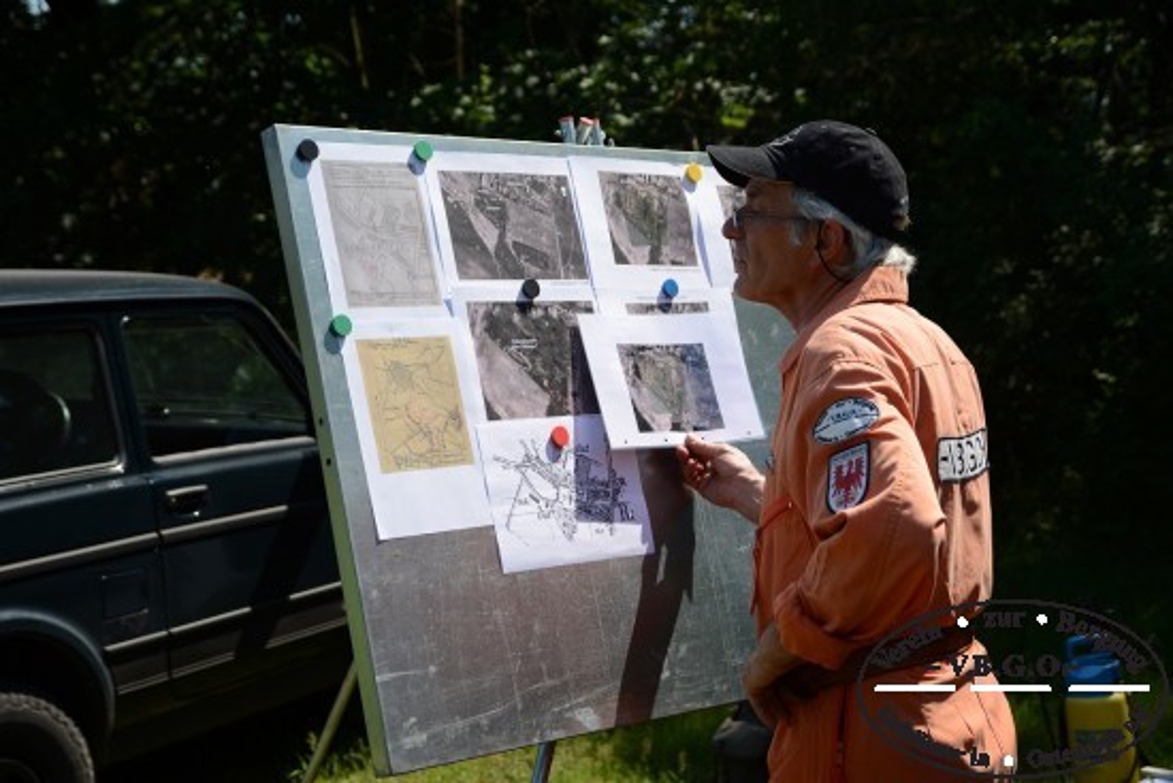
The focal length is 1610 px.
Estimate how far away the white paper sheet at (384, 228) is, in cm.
328.9
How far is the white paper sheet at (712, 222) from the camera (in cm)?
391.4
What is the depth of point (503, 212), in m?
3.514
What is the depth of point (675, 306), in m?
3.709
